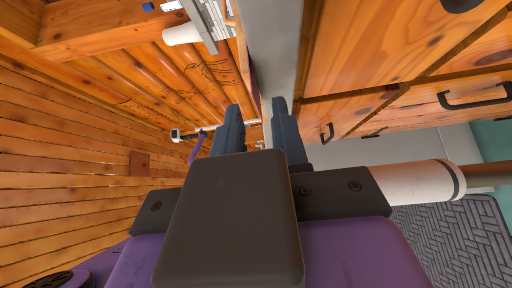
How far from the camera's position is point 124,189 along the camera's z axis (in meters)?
1.570

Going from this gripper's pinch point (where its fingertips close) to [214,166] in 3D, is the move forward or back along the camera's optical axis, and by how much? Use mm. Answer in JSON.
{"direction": "back", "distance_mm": 101}

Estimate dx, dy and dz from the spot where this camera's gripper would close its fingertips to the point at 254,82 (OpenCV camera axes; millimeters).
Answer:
(-3, -33, 16)

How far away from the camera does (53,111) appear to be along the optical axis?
3.750 ft

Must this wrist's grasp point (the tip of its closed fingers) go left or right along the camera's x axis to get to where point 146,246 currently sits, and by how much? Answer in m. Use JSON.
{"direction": "left", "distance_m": 0.040}

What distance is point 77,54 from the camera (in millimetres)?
954

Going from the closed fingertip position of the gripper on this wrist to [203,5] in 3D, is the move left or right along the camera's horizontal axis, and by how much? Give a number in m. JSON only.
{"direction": "left", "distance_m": 0.193}

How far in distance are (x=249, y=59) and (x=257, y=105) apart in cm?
4.0

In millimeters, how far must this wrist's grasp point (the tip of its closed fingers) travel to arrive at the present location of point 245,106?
1710

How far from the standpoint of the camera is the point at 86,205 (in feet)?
4.119

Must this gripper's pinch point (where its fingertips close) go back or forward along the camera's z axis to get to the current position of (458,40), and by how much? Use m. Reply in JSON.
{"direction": "forward", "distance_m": 0.028}

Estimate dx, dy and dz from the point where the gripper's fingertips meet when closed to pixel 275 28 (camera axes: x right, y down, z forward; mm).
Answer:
(12, -52, -34)

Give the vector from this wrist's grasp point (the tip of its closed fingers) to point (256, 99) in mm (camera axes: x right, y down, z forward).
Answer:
(-1, -16, 12)

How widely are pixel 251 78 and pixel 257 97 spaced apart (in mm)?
35

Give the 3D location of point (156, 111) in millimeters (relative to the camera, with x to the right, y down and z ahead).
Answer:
(-950, -310, 1723)

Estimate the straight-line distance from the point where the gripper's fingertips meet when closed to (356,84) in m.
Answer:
0.177

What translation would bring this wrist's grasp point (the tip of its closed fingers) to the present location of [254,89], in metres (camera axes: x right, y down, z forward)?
(-0.003, -0.023, 0.006)

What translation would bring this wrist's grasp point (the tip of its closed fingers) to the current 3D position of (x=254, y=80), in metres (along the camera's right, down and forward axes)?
(-0.003, -0.036, 0.019)

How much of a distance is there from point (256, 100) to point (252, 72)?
26 mm

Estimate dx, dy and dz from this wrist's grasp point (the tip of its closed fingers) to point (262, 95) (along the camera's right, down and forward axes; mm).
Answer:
(6, -31, 55)
